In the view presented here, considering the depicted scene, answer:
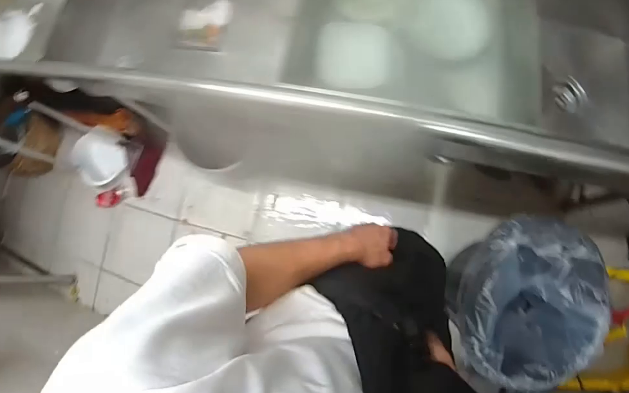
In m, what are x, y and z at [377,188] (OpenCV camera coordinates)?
(0.220, -0.027, 1.378)

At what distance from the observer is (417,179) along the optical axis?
131.3 centimetres

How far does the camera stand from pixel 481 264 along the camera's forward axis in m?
0.81

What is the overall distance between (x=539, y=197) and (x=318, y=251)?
3.617 ft

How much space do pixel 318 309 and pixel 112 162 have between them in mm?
1350

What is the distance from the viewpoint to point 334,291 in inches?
18.90

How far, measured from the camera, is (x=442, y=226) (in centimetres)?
139.3

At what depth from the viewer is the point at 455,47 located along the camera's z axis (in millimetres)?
777

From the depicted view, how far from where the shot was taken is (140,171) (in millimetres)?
1479

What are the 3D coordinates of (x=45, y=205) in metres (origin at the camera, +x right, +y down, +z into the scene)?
(-1.244, 0.080, 1.554)

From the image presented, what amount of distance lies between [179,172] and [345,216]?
655 mm

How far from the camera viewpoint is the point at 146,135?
1.45 m

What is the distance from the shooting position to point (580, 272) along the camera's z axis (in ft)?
2.44

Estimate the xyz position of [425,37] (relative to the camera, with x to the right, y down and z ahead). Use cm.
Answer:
(25.4, -34.3, 81.0)

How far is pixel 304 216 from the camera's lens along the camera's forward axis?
4.704 ft
